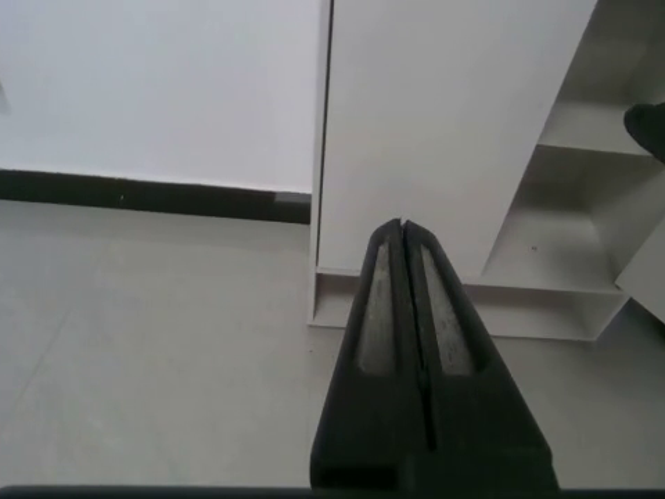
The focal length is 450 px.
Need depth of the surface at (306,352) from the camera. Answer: 80.4 cm.
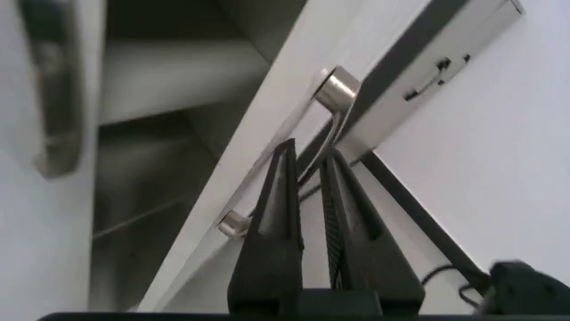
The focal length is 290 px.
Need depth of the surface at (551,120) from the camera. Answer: 103.2 cm.
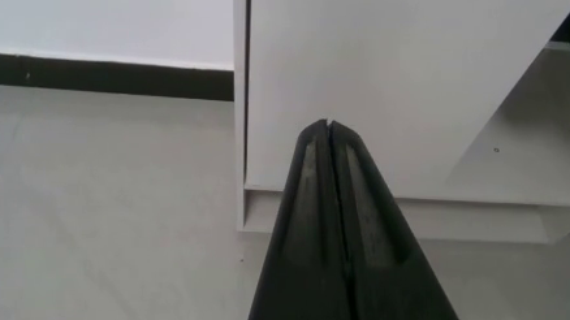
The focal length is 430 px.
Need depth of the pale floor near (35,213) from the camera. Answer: 69.7 cm.
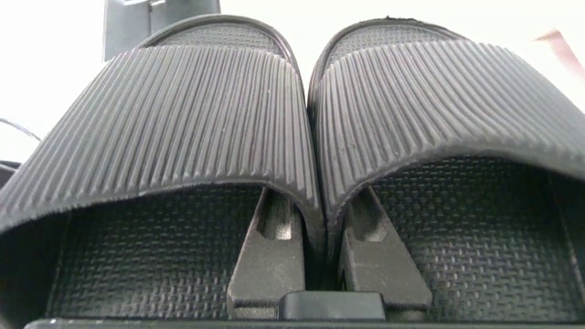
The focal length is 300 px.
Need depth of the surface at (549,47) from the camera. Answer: 59.7 cm.
